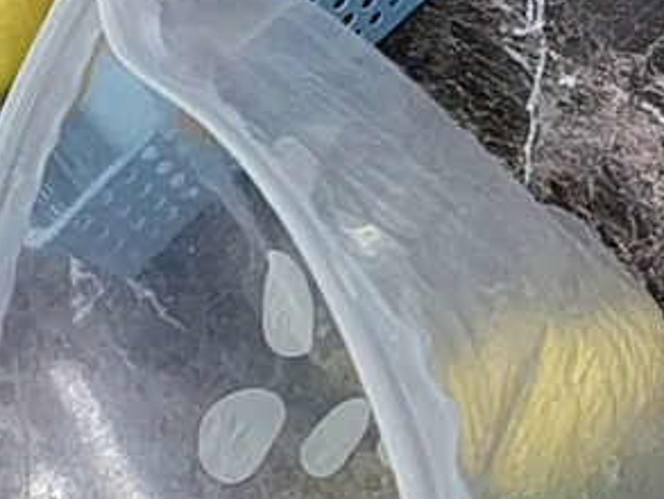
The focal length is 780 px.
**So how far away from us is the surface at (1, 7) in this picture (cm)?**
29 centimeters.

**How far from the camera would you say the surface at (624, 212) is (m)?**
Looks like 0.35 meters.

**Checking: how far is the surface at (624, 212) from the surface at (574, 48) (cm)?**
Approximately 10 centimeters.

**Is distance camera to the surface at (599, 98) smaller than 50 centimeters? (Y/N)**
Y

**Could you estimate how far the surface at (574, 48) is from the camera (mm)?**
About 388 millimeters from the camera.

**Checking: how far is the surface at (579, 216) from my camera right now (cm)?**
Depth: 35 centimeters.

